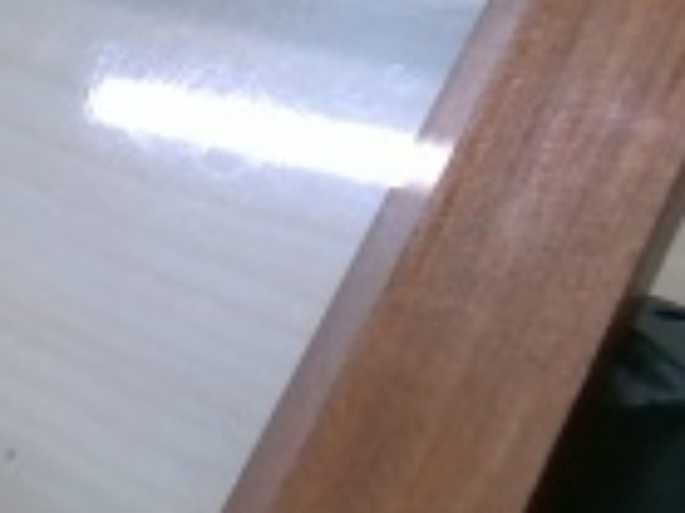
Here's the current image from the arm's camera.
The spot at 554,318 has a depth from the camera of 7.4 centimetres.
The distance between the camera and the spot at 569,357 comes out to 7.3 centimetres.
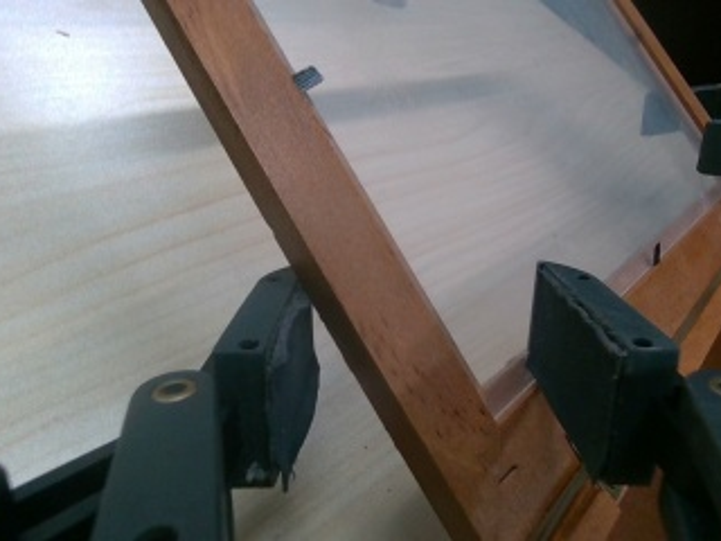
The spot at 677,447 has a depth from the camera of 6.3 centimetres.
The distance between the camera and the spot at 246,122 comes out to 8.4 centimetres.
